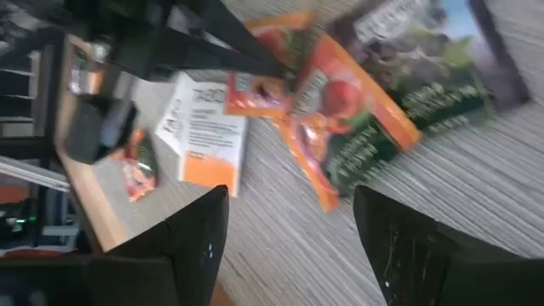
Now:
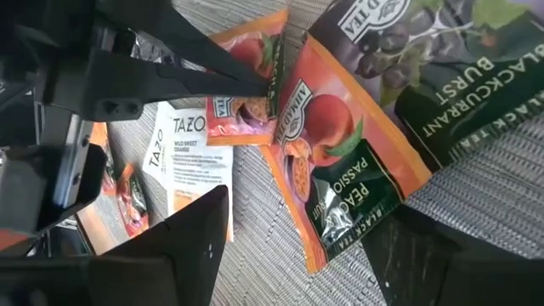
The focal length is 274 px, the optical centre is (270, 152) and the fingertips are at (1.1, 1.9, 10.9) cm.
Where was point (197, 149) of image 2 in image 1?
[214, 117]
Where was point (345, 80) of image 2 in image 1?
[356, 71]
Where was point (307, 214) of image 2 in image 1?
[321, 170]
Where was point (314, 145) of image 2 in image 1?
[329, 117]
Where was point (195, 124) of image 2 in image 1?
[215, 96]
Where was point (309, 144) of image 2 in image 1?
[326, 116]
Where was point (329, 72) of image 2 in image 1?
[342, 64]
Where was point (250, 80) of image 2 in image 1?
[270, 62]
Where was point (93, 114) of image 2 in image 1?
[149, 74]
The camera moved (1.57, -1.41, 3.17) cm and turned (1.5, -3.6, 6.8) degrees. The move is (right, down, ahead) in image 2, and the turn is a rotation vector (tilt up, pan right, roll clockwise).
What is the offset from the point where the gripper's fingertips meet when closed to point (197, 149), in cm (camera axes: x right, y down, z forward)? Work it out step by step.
Same point in image 1: (214, 117)
Lens distortion: small
With the camera's turn undone = (214, 117) rotated by (-1.5, 3.6, -6.8) degrees = (229, 130)
Shift in x = 229 - 197 = 32 px
Pixels from centre = 229 - 270 = -41 px
Depth = (focal length * move right - pixels from centre * move ahead) / shift = (274 * 1.57 - (-41) * 3.17) / 32 = (430.18 - (-129.97)) / 32 = 560.15 / 32 = 17.5 cm
Right of the camera = (x - centre x) * depth / focal length = (197 - 270) * 17.5 / 274 = -4.7 cm
Down from the camera = (y - centre y) * depth / focal length = (149 - 152) * 17.5 / 274 = -0.2 cm
Offset = (right, down, depth) - fingertips = (-4.7, -0.2, 17.5) - (1.1, 1.9, 10.9) = (-5.8, -2.1, 6.6) cm
If I closed now, would that point be between the fingertips? no
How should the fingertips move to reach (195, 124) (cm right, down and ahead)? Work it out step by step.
Same point in image 1: (215, 96)
Lens distortion: small
With the camera's turn undone = (215, 96) rotated by (-1.5, 3.6, -6.8) degrees = (227, 110)
Shift in x = 227 - 195 = 32 px
Pixels from centre = 227 - 270 = -43 px
Depth = (focal length * move right - pixels from centre * move ahead) / shift = (274 * 1.57 - (-43) * 3.17) / 32 = (430.18 - (-136.31)) / 32 = 566.49 / 32 = 17.7 cm
Right of the camera = (x - centre x) * depth / focal length = (195 - 270) * 17.7 / 274 = -4.8 cm
Down from the camera = (y - centre y) * depth / focal length = (124 - 152) * 17.7 / 274 = -1.8 cm
Offset = (right, down, depth) - fingertips = (-4.8, -1.8, 17.7) - (1.1, 1.9, 10.9) = (-5.9, -3.7, 6.8) cm
If I closed now, would that point be between the fingertips? no
